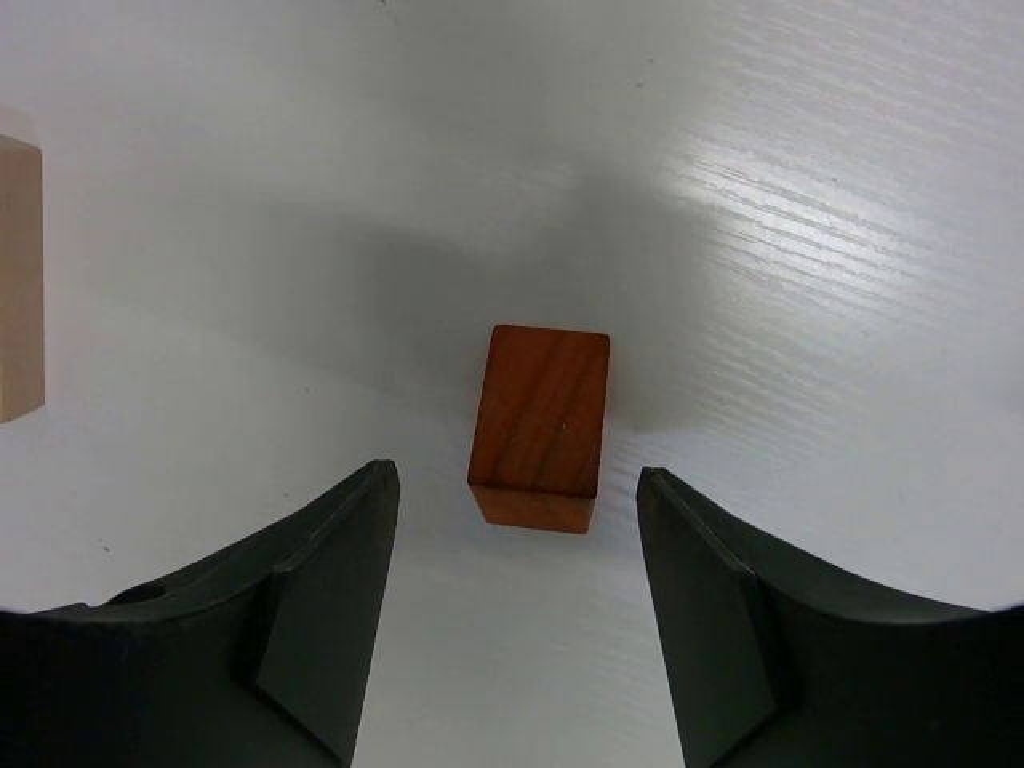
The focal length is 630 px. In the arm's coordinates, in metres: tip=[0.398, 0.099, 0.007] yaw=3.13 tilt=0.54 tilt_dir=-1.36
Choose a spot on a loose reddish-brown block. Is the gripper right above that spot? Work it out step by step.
Loose reddish-brown block: pixel (541, 420)
Spot straight below the gripper: (511, 483)
Error right in the picture ≈ 0.007 m
Error up in the picture ≈ 0.016 m
Picture right, in the arm's axes = (cos(yaw), sin(yaw)) = (cos(3.13), sin(3.13)) = (-1.000, 0.012)
Picture up, in the arm's axes = (-sin(yaw), cos(yaw)) = (-0.012, -1.000)
Move = error right × picture right + error up × picture up = 0.007 × (-1.000, 0.012) + 0.016 × (-0.012, -1.000) = (-0.007, -0.016) m
Goal = tip + move = (0.398, 0.099) + (-0.007, -0.016) = (0.391, 0.083) m
Length of the move = √((-0.007)² + (-0.016)²) = 0.017 m
Lined up (within 0.02 m)? 0.017 < 0.02, so yes
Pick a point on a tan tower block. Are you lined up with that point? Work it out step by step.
Tan tower block: pixel (15, 279)
Spot straight below the gripper: (511, 483)
Error right in the picture ≈ -0.133 m
Error up in the picture ≈ 0.044 m
Picture right, in the arm's axes = (cos(yaw), sin(yaw)) = (cos(3.13), sin(3.13)) = (-1.000, 0.012)
Picture up, in the arm's axes = (-sin(yaw), cos(yaw)) = (-0.012, -1.000)
Move = error right × picture right + error up × picture up = -0.133 × (-1.000, 0.012) + 0.044 × (-0.012, -1.000) = (0.132, -0.046) m
Goal = tip + move = (0.398, 0.099) + (0.132, -0.046) = (0.530, 0.053) m
Length of the move = √(0.132² + (-0.046)²) = 0.140 m
Lined up (within 0.02 m)? 0.140 ≥ 0.02, so no
